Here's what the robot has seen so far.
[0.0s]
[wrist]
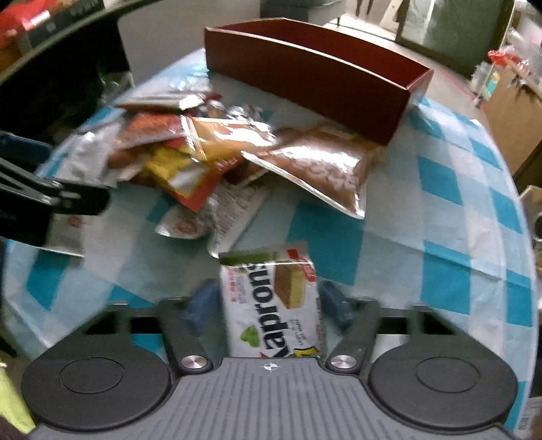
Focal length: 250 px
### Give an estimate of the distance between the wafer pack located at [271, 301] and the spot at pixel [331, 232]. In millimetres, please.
73 millimetres

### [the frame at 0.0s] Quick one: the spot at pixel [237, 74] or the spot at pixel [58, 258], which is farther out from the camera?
the spot at pixel [237, 74]

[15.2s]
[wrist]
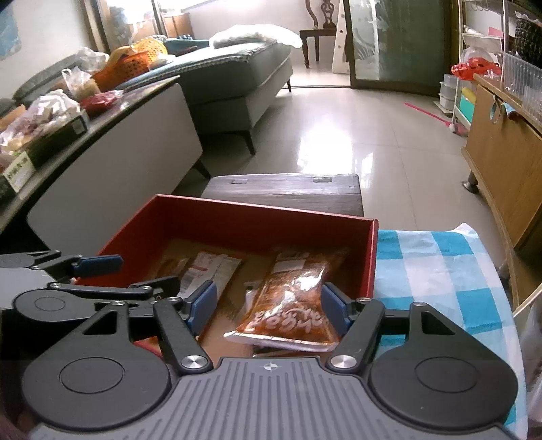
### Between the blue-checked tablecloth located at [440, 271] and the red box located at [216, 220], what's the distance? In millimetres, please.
275 millimetres

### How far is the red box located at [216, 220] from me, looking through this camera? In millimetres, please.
296 millimetres

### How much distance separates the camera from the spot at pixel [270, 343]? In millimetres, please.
182 millimetres

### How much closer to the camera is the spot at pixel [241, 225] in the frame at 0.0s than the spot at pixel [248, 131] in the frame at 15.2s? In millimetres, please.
714 millimetres

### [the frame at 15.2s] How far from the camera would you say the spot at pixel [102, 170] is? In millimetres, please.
449 millimetres

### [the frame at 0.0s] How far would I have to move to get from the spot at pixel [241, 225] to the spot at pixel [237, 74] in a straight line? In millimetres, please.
227 millimetres

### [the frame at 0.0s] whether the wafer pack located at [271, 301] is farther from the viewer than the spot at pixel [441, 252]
no

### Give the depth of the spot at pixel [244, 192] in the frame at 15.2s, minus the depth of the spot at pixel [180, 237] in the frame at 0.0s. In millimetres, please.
256 millimetres

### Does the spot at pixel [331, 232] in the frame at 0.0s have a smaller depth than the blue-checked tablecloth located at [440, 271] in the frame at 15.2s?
yes

